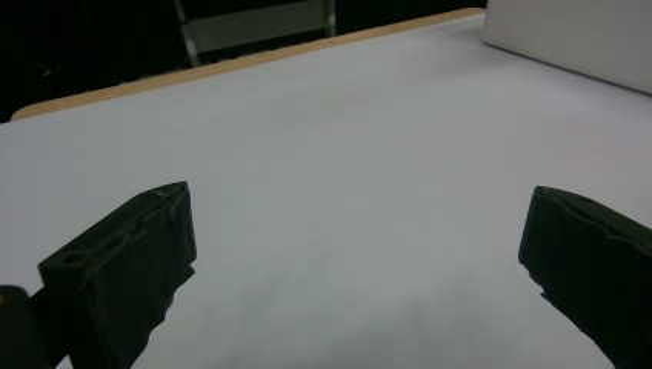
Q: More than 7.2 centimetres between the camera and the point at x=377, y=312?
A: Yes.
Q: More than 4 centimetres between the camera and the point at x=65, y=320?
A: Yes.
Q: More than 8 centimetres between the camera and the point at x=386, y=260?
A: Yes.
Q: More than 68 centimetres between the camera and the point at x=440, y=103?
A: No.
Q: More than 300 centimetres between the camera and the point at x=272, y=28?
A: No.
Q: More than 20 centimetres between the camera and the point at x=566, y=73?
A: Yes.
